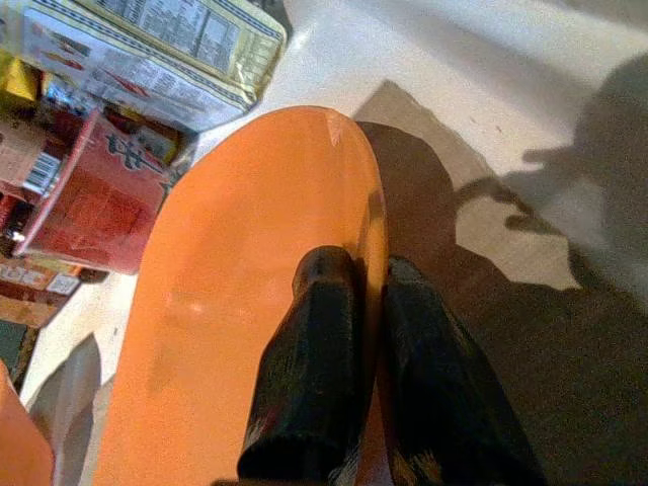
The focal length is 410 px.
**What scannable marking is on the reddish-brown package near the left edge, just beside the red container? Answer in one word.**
Barcode

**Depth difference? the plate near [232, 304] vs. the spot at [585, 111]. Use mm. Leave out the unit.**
83

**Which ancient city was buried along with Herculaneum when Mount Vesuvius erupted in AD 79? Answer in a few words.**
Pompeii

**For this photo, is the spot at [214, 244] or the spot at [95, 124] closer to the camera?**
spot at [214, 244]

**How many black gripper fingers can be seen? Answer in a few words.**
Two fingers

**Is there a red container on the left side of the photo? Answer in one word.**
Yes

